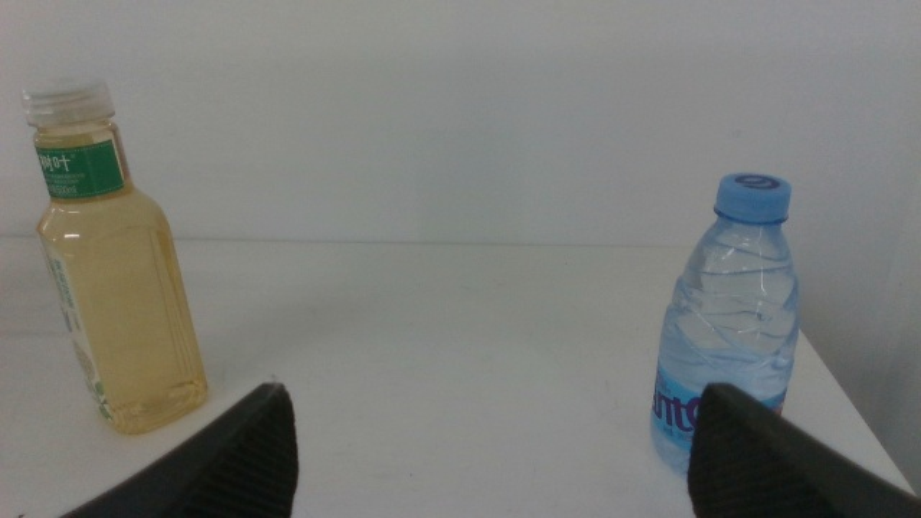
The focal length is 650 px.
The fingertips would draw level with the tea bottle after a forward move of two hundred twenty-eight millimetres.
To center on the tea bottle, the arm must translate left.
